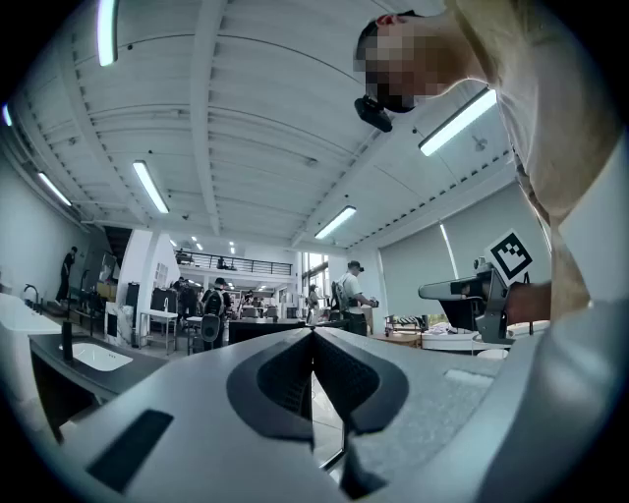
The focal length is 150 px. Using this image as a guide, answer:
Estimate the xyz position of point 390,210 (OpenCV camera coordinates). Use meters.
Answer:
(1.650, -0.883, 2.879)

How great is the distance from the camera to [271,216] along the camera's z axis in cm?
303.4

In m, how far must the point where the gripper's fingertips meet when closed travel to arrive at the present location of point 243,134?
2.07

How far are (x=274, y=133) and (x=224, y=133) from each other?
608 millimetres

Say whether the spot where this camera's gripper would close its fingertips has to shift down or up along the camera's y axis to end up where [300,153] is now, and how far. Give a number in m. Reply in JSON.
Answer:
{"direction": "up", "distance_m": 1.320}

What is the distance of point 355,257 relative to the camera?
14.681 feet

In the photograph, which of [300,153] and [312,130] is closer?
[312,130]

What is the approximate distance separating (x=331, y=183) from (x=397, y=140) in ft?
3.68

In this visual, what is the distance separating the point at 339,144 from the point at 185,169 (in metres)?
2.26

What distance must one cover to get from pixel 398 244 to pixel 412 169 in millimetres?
2037

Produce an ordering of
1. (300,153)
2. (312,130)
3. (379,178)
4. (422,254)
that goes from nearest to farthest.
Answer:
(312,130) < (300,153) < (379,178) < (422,254)

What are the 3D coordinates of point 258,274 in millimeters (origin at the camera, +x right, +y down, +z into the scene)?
(-1804, 753, 4706)

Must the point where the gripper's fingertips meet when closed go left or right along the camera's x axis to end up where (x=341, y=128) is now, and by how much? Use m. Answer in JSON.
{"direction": "right", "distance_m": 0.313}

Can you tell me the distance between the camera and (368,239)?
4.04 metres

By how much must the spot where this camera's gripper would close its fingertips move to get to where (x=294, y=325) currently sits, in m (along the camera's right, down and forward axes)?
(-0.104, 0.322, 0.591)

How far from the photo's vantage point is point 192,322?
93.26 inches

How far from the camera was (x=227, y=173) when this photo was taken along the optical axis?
1868 mm

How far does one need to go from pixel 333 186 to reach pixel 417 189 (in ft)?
5.08

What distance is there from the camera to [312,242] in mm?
4334

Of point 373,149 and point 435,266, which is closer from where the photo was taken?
point 373,149

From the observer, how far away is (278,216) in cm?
304.0

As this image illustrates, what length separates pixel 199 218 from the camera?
9.315 feet

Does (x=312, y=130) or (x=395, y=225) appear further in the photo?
(x=395, y=225)

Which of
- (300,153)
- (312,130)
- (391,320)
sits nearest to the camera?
(312,130)

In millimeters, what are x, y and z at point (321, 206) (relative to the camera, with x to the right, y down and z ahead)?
(154, -818, 2591)

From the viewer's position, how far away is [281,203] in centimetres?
264.3

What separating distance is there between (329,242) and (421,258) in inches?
98.88
